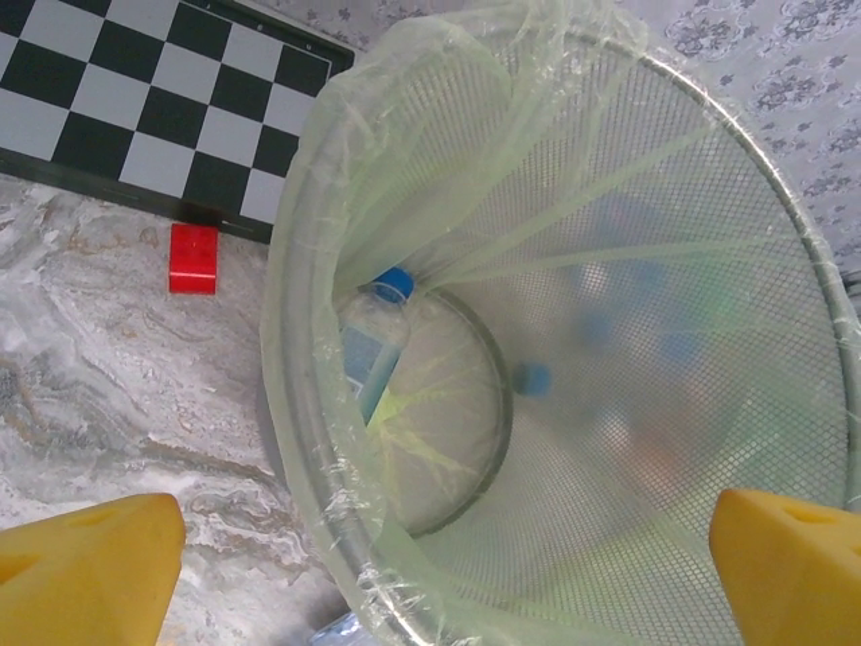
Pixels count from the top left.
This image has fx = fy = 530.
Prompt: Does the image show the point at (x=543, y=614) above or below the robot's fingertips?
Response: below

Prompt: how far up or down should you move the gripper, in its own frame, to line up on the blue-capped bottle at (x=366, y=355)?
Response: down by 11.2 centimetres

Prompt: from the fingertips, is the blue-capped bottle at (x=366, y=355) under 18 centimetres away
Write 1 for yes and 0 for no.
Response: 0

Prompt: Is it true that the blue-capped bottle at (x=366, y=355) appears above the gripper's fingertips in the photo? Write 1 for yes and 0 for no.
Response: 1

